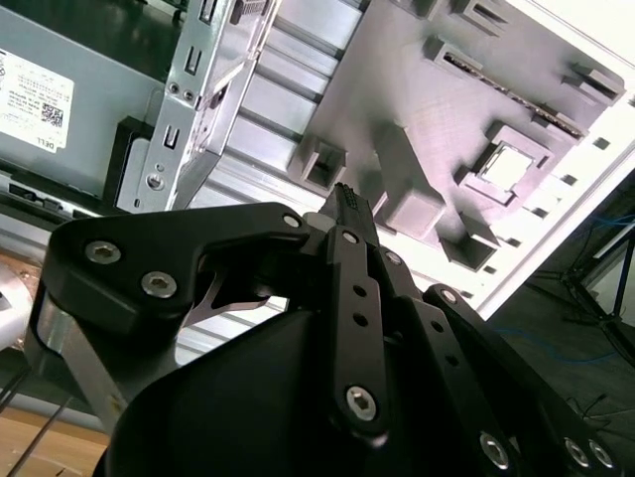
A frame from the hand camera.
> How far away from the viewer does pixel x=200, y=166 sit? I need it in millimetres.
329
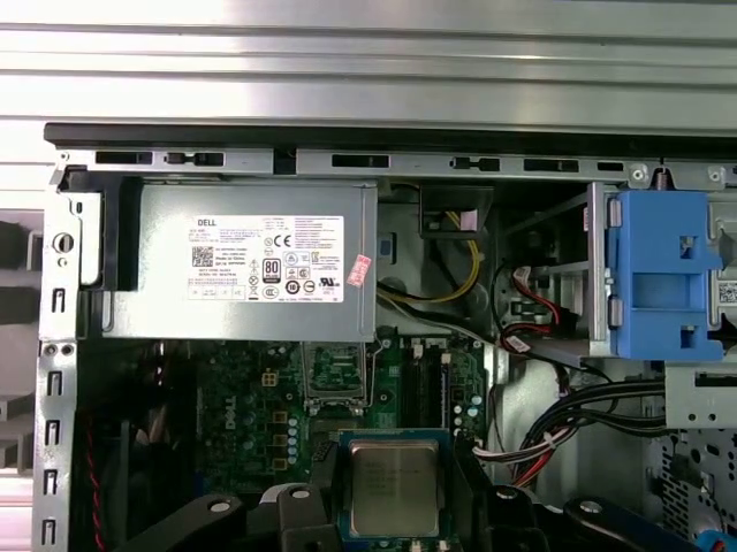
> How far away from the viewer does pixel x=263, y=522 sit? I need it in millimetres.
102
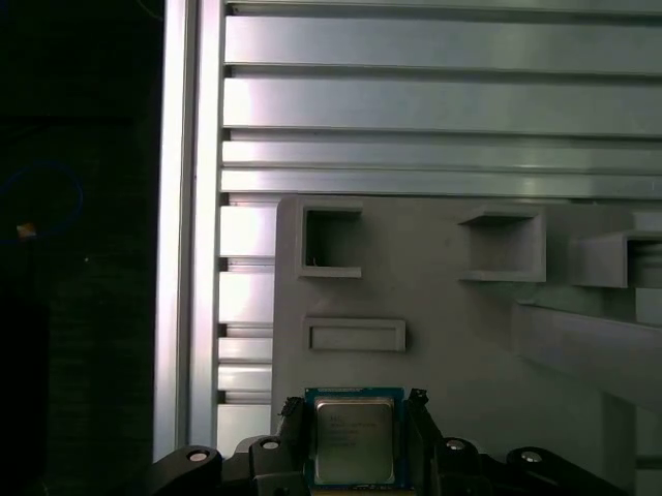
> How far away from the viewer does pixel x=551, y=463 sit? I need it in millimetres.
105
